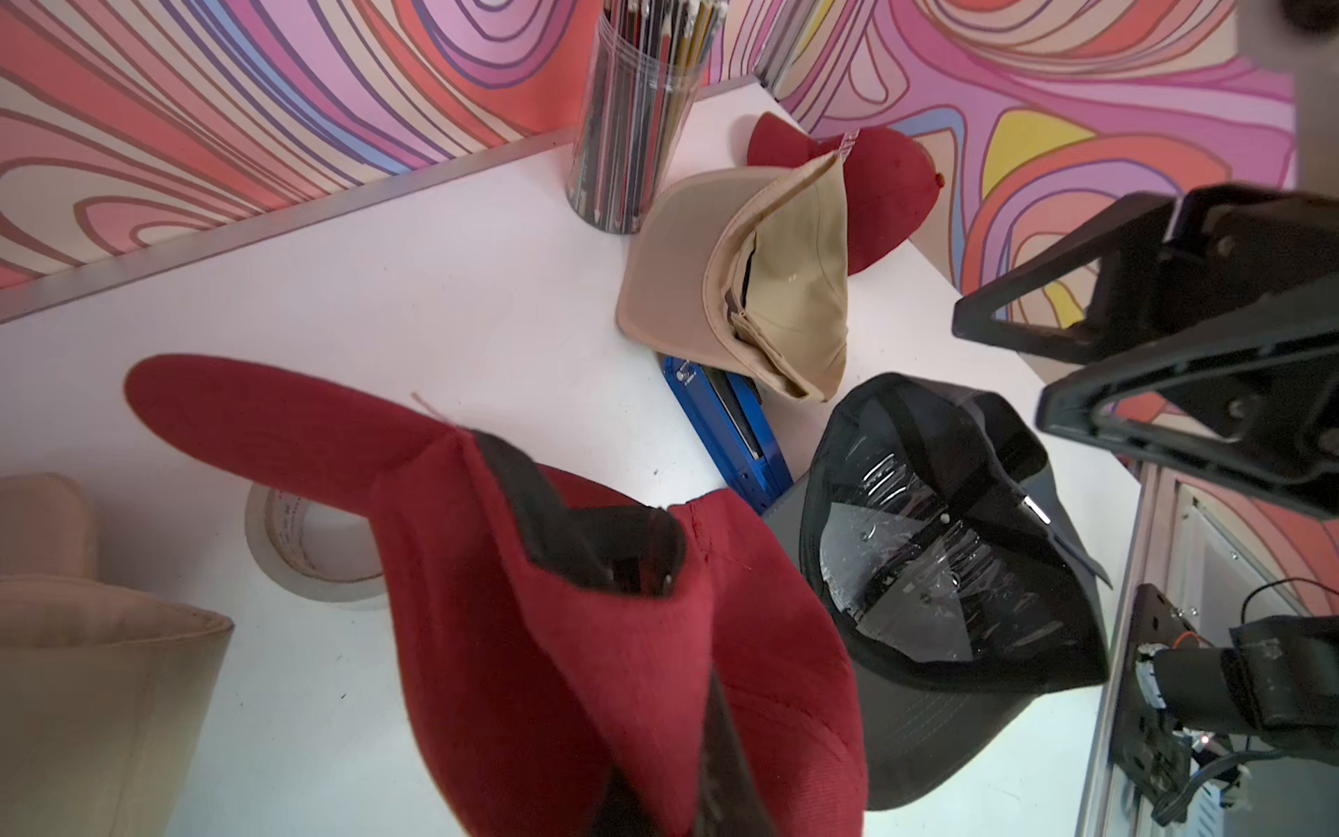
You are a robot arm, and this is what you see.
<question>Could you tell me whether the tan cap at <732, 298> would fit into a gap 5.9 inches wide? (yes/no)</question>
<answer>no</answer>
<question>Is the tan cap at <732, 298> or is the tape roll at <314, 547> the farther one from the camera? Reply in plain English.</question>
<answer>I think the tan cap.</answer>
